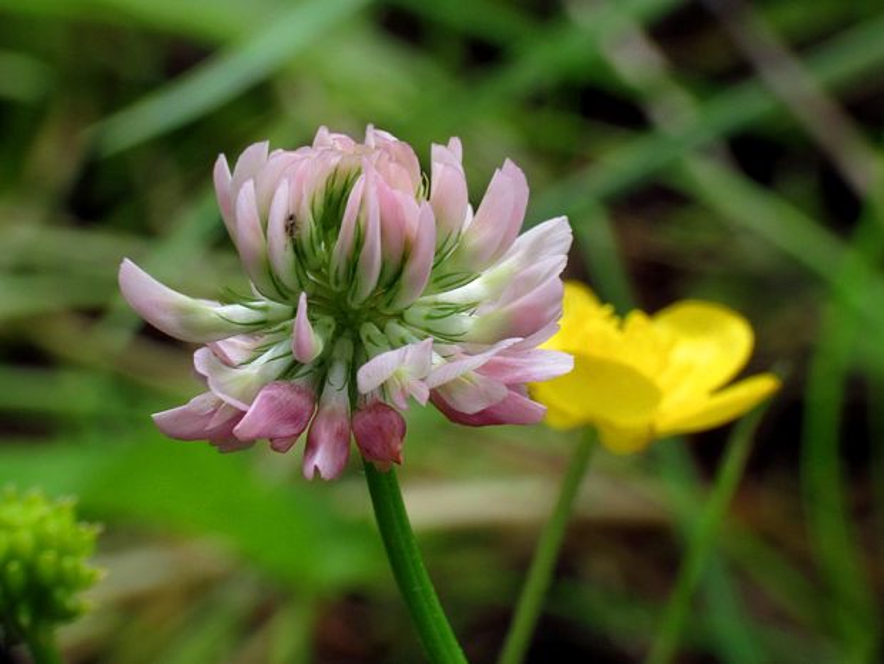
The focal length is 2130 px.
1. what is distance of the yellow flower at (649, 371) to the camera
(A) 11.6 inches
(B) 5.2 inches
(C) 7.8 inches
B
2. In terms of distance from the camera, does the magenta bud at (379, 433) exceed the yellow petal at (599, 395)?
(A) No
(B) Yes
A
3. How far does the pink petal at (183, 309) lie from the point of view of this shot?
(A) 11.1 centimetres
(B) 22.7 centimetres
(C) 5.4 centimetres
A
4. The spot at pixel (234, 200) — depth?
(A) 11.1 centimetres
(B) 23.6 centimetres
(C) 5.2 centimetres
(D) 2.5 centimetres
A
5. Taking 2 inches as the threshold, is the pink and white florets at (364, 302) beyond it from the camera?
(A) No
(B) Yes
B
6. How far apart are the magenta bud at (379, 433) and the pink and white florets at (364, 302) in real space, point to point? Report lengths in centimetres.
0.9 centimetres
